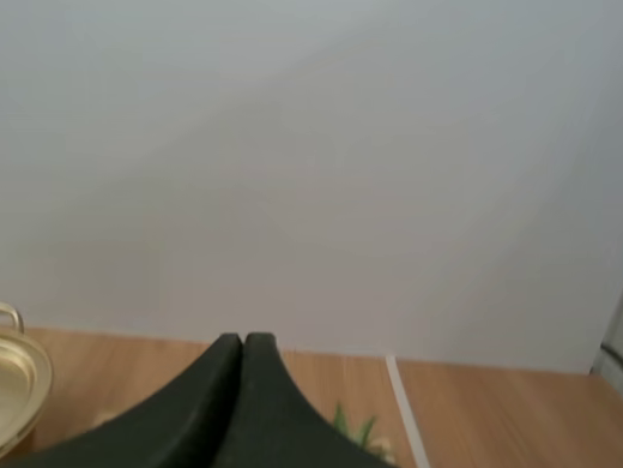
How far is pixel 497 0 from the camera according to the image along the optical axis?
430 millimetres

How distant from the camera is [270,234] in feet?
1.66

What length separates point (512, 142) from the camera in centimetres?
48.0

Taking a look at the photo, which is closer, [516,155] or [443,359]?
[516,155]

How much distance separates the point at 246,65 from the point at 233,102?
0.123 feet

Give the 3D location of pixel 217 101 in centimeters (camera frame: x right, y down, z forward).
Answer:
(-9.3, -13.0, 45.2)

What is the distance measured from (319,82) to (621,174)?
0.34 m

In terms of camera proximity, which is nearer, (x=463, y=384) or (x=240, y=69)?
(x=240, y=69)

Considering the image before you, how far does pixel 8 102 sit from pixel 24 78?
0.03 meters

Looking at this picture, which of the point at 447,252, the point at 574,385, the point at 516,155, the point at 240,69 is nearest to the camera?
the point at 240,69

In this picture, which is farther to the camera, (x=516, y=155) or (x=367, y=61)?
(x=516, y=155)

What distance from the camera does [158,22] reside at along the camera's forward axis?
0.42m

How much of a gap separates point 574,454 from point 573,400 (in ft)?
0.30

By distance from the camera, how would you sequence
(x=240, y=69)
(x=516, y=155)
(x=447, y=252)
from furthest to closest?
1. (x=447, y=252)
2. (x=516, y=155)
3. (x=240, y=69)

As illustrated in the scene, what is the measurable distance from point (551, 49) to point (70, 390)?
579 millimetres

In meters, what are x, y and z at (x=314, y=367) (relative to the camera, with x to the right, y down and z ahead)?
(0.003, 0.154, 0.537)

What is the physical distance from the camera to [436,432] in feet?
1.53

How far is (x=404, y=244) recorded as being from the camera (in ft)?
1.70

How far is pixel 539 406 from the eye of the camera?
0.52 m

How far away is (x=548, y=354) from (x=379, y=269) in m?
0.25

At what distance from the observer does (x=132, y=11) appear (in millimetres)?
417

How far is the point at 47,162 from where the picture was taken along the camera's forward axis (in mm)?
468

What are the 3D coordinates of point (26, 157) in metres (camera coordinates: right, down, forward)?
(-0.293, -0.078, 0.465)
